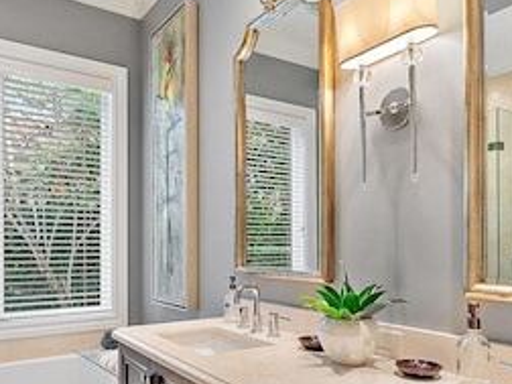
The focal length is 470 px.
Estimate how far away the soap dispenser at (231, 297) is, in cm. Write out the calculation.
Opposite edges: (234, 275), (229, 323)
True span ~ 21.1 cm
Span in the image = sqrt((234 - 229)**2 + (323 - 275)**2) = 48 px
Distance from the camera = focal length * true span / span in the image = 470 * 21.1 / 48 = 206.6 cm
